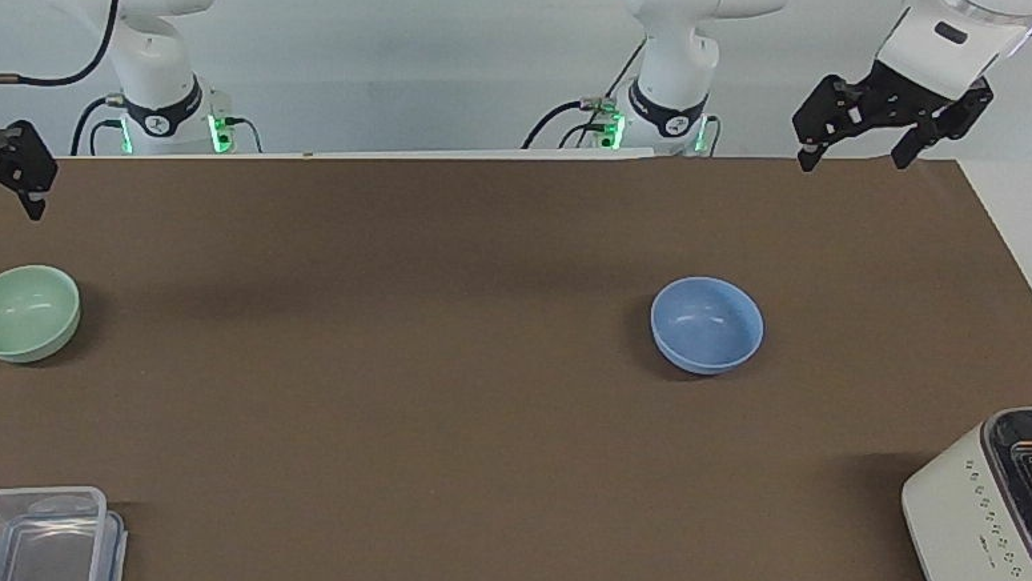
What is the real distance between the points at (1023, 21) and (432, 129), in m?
1.54
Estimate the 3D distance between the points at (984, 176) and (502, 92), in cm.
101.2
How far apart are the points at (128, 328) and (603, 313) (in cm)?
62.2
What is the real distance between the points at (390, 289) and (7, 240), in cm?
54.1
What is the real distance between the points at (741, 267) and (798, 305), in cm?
9.0
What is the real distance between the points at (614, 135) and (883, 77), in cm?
76.1
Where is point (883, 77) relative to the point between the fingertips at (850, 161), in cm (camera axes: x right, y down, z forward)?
-3.2, -4.7, -11.1
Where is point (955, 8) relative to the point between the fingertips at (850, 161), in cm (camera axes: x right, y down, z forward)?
-2.9, -7.1, -19.5
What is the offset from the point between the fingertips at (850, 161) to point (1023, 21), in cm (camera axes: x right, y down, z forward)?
1.1, -5.8, -20.5
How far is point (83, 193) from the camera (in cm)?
119.3
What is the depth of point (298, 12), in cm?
174.6
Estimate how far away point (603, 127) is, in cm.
144.0
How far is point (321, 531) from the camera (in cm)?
90.7
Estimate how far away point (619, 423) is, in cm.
99.1
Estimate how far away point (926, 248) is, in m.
1.17
